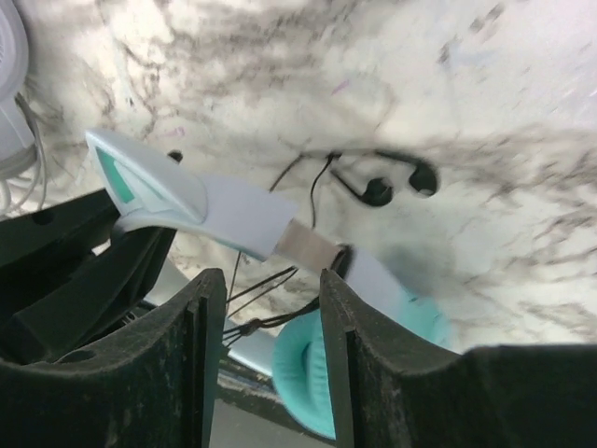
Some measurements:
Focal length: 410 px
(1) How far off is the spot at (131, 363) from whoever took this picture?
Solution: ~0.065 m
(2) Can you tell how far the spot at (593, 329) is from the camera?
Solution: ~0.229 m
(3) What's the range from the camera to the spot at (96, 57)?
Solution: ~0.253 m
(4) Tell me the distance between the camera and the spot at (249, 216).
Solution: ~0.158 m
